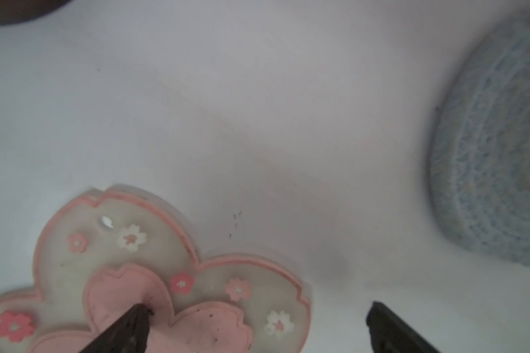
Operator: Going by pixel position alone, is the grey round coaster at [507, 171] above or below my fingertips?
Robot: above
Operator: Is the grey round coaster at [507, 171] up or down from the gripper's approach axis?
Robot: up
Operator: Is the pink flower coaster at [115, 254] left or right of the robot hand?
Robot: left
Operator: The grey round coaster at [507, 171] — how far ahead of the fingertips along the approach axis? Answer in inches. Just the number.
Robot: 1.0
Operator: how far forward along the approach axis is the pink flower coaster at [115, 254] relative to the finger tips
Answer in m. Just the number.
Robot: 0.010
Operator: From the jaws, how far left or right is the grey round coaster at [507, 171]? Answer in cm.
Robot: right: 10.8
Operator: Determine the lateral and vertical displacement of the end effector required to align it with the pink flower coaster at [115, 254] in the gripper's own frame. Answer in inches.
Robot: left: 2.3, up: 0.9
